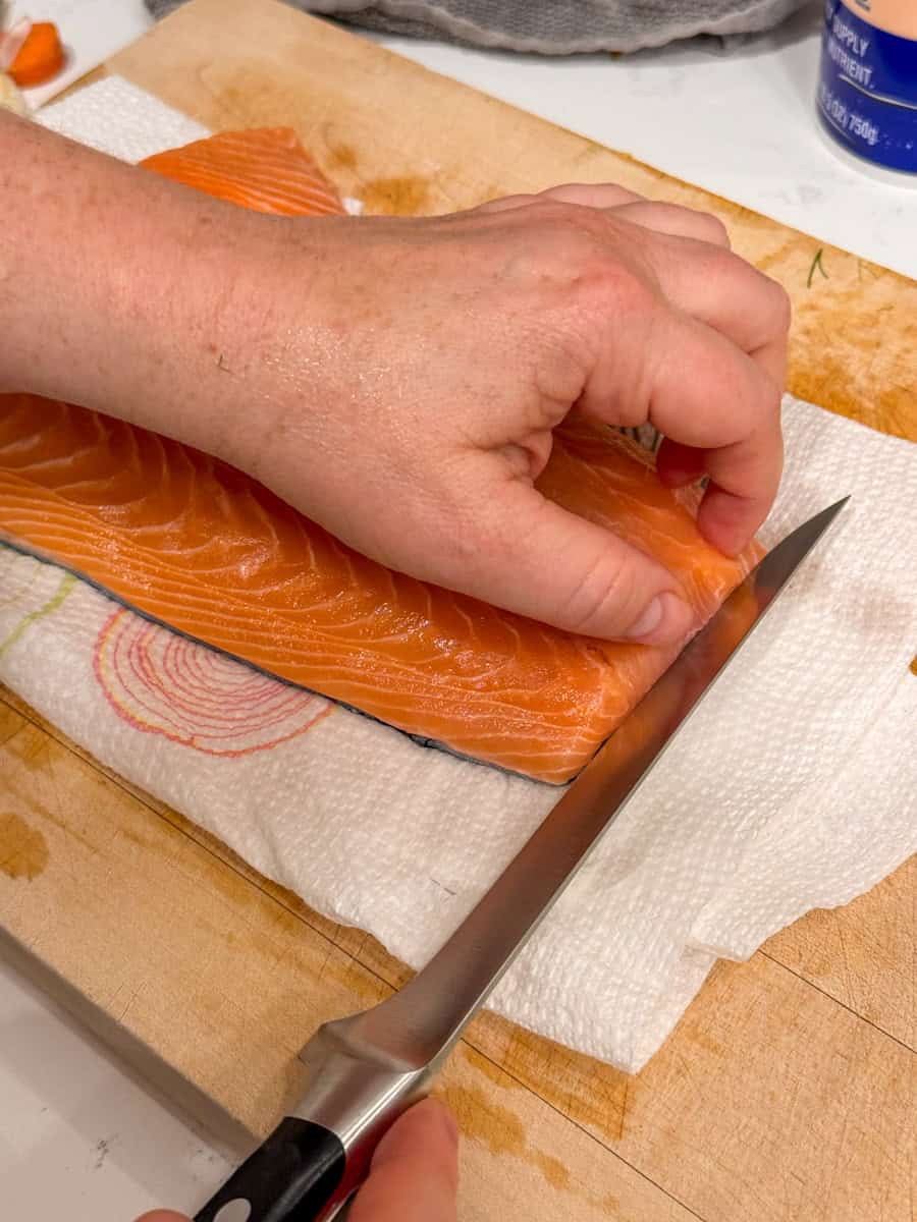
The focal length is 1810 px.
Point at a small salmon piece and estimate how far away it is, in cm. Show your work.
Position in the image: (253, 171)
Edge pixels: (141, 161), (338, 196)
Size in the image = √((338 − 141)² + (196 − 161)²) = 200 px
Physical size ≈ 5.8 cm
Distance = focal length × physical size / size in the image = 1810 × 5.8 / 200 = 52.5 cm
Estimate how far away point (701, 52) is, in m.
0.662
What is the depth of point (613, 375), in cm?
39.6
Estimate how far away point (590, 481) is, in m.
0.453
